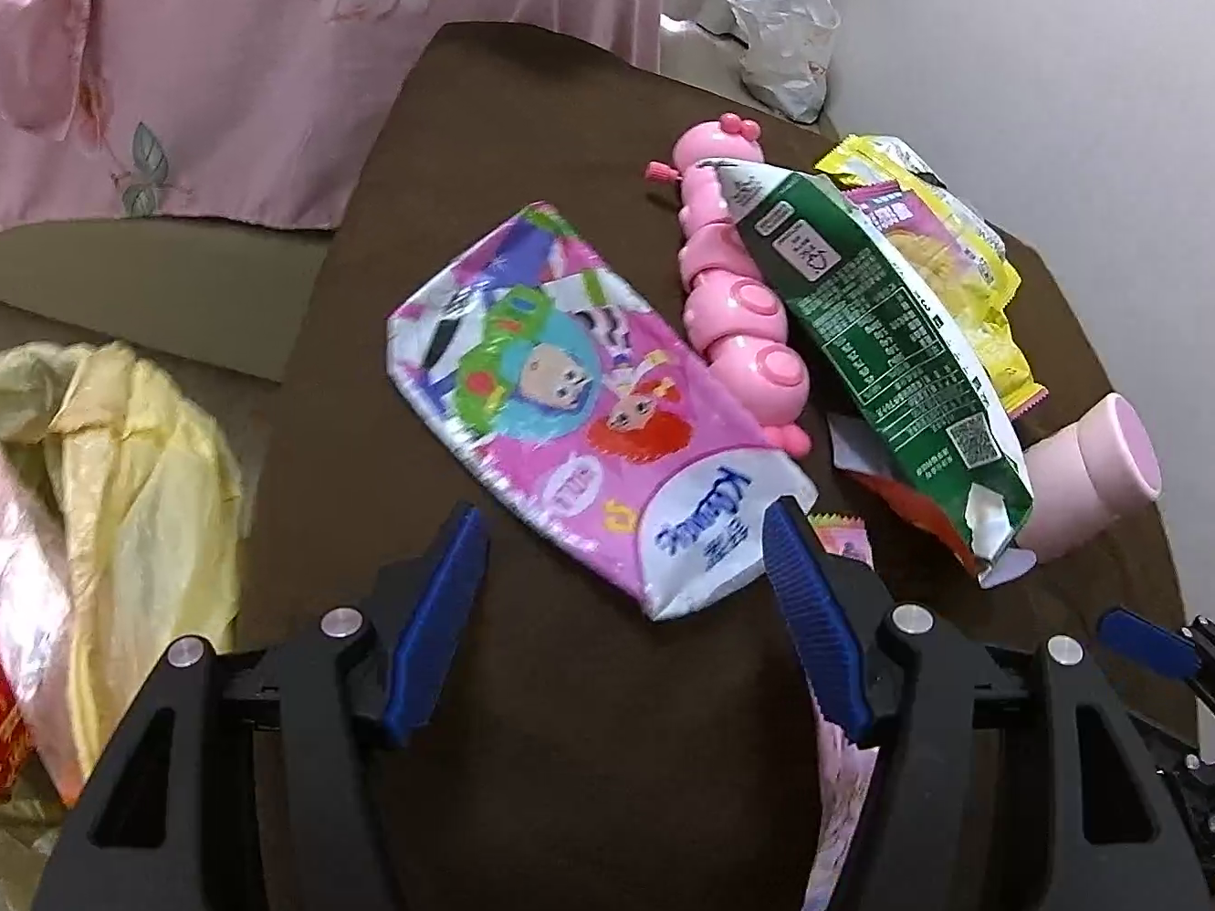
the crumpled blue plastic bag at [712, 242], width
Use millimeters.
I can't spot any crumpled blue plastic bag.
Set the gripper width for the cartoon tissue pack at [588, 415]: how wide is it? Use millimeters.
The cartoon tissue pack at [588, 415]: about 61 mm.
